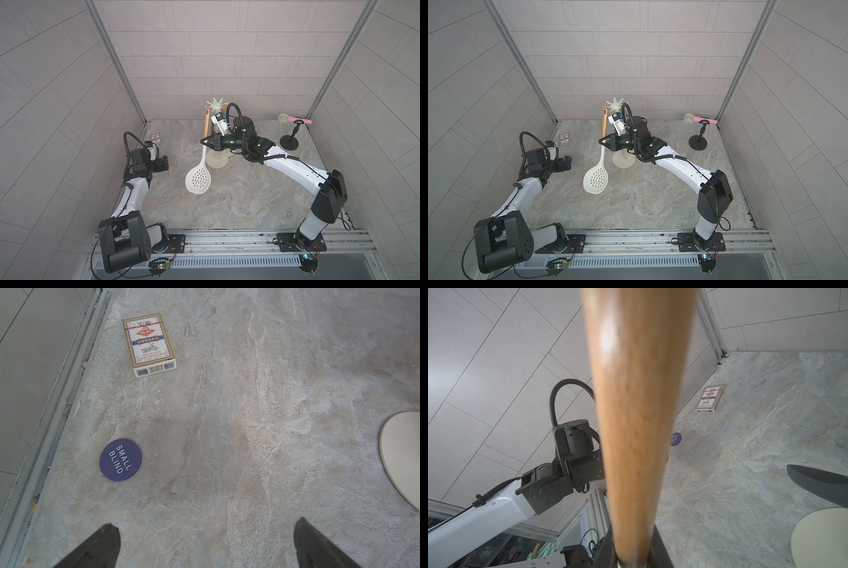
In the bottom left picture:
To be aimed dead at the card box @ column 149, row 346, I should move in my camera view up.
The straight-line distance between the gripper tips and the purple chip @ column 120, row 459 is 16 cm.
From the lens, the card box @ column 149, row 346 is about 27 cm away.
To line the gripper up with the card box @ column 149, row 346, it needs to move 8 cm to the left.
